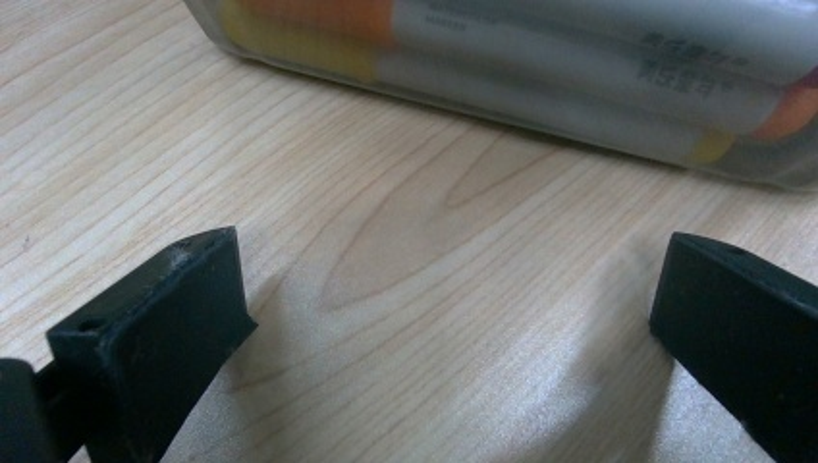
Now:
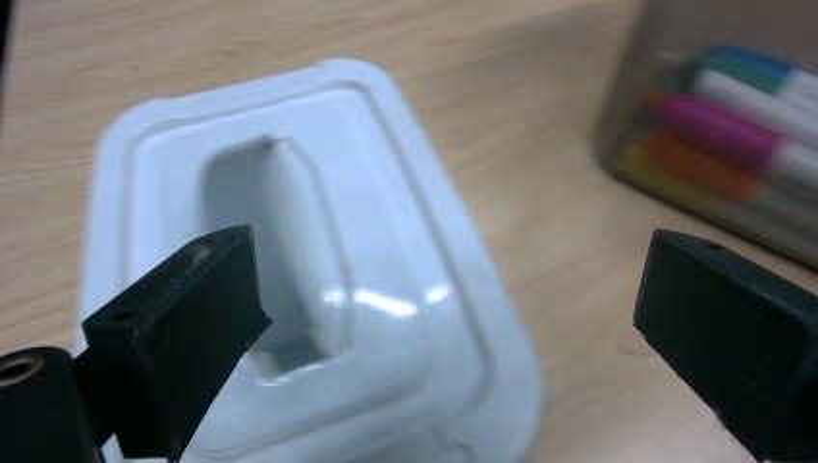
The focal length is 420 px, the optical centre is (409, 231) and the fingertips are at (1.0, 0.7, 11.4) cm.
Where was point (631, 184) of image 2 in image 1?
[268, 65]
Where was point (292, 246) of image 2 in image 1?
out of view
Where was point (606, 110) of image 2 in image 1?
out of view
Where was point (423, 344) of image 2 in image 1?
out of view
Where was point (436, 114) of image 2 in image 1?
out of view
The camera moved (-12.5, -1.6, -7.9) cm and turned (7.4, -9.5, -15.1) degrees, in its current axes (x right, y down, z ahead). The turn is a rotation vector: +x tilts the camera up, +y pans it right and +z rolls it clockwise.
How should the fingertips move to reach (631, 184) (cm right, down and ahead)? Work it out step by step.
In image 1: (268, 65)
Lens distortion: small
With the camera's turn undone = (268, 65) rotated by (-7.4, 9.5, 15.1) degrees = (383, 109)
Shift in x = 383 − 631 = -248 px
Pixels from centre = 383 − 409 = -26 px
Depth = (focal length × move right − pixels from centre × move ahead) ÷ shift = (420 × (-12.5) − (-26) × (-7.9)) ÷ (-248) = (-5250 − 205.4) ÷ (-248) = -5455.4 ÷ (-248) = 22.0 cm
Right of the camera = (x − centre x) × depth ÷ focal length = (631 − 409) × 22.0 ÷ 420 = 11.6 cm
Down from the camera = (y − centre y) × depth ÷ focal length = (184 − 231) × 22.0 ÷ 420 = -2.5 cm
From the fingertips = (right, down, depth) − fingertips = (11.6, -2.5, 22.0) − (1.0, 0.7, 11.4) = (10.6, -3.2, 10.6) cm
Between the fingers? no
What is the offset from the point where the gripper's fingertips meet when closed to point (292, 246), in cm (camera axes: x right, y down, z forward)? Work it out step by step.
In image 1: out of view, so can't triangulate
Depth ≈ 19.9 cm
Right of the camera = (x − centre x) × depth ÷ focal length = (292 − 409) × 19.9 ÷ 420 = -5.5 cm
Down from the camera = (y − centre y) × depth ÷ focal length = (246 − 231) × 19.9 ÷ 420 = 0.7 cm
From the fingertips = (right, down, depth) − fingertips = (-5.5, 0.7, 19.9) − (1.0, 0.7, 11.4) = (-6.5, 0.0, 8.5) cm
Between the fingers? no
